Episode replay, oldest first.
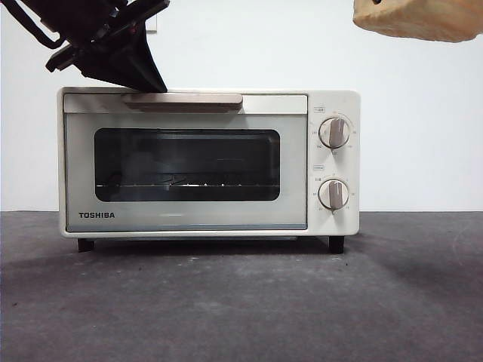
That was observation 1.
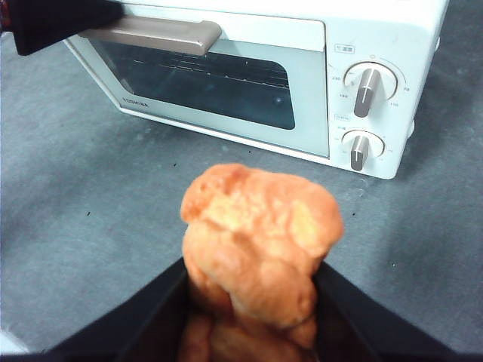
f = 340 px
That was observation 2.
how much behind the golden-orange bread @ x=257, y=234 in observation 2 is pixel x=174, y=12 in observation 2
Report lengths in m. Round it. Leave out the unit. 0.16
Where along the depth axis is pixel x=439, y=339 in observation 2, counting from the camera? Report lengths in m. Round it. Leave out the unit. 0.29
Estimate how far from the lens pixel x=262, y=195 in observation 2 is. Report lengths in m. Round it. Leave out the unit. 0.11
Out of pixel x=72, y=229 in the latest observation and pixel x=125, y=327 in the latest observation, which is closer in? pixel x=125, y=327 in the latest observation
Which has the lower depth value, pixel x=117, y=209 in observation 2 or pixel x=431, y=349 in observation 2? pixel x=431, y=349 in observation 2
